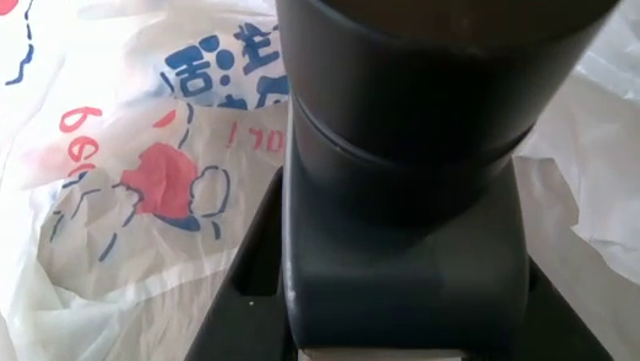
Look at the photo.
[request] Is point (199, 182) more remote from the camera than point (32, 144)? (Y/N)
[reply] Y
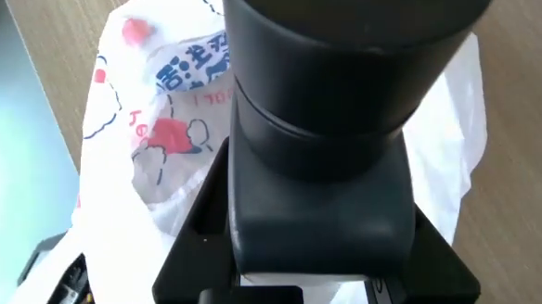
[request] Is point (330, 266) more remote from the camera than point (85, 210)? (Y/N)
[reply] N
